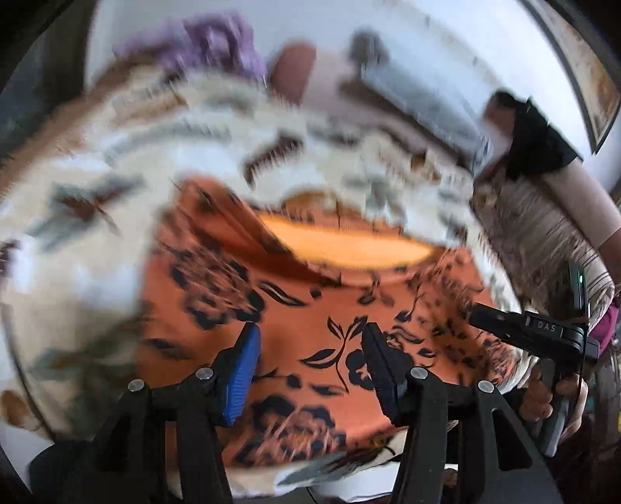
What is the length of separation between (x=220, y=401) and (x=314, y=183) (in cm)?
34.0

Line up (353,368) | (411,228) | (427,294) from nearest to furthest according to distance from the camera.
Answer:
1. (353,368)
2. (427,294)
3. (411,228)

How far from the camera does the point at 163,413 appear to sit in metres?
0.06

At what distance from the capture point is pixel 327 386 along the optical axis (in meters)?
0.16

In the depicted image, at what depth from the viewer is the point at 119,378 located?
11.7 centimetres

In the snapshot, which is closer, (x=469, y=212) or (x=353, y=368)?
(x=353, y=368)

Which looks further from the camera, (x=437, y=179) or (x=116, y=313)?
(x=437, y=179)

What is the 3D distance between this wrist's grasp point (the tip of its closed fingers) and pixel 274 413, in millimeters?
66

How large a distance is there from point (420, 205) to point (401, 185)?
0.211 ft

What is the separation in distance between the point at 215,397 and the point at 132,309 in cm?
13.7

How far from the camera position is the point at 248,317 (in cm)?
16.9

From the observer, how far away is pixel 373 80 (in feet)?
1.51

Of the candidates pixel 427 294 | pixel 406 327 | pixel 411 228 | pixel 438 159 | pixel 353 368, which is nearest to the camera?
pixel 353 368

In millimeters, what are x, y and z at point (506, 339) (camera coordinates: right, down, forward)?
(220, 83, 194)

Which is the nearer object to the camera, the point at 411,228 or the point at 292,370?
the point at 292,370

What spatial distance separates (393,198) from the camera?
44.9cm

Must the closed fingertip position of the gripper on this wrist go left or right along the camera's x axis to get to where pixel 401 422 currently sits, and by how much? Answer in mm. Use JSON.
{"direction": "right", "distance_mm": 32}

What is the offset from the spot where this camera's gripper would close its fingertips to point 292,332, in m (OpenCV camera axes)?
(-0.014, 0.016, 0.047)

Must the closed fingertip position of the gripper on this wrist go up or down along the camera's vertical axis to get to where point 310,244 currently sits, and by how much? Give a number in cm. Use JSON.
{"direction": "up", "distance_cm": 5.6}

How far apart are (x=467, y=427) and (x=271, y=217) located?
9.74 inches

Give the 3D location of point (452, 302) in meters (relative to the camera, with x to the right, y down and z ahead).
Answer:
(0.200, 0.053, 0.294)

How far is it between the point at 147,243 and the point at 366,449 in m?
0.28

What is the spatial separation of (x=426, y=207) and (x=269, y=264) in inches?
17.51

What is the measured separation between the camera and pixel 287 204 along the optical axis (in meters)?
0.30

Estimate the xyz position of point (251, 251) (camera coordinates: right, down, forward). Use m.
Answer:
(-0.049, -0.011, 0.193)

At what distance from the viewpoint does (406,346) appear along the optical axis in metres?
0.21

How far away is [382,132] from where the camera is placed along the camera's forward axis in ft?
1.98
